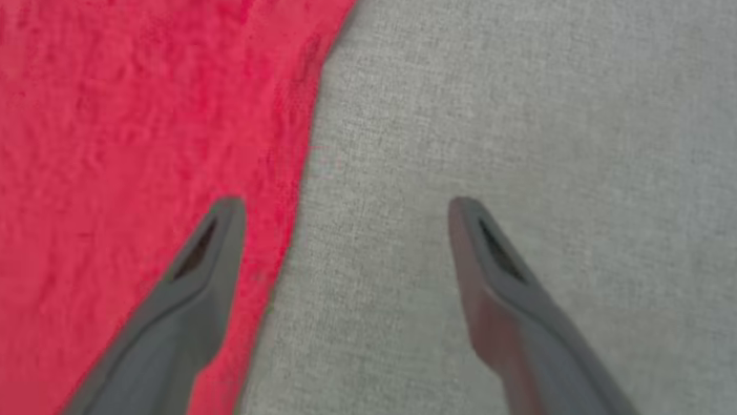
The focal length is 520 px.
Of pixel 695,55 and pixel 50,195, the more remote from the camera is pixel 695,55.
The scene depth at pixel 697,276 is 22.3 cm.
The segment joining pixel 385,351 and pixel 185,52 has a length of 15.2 cm.
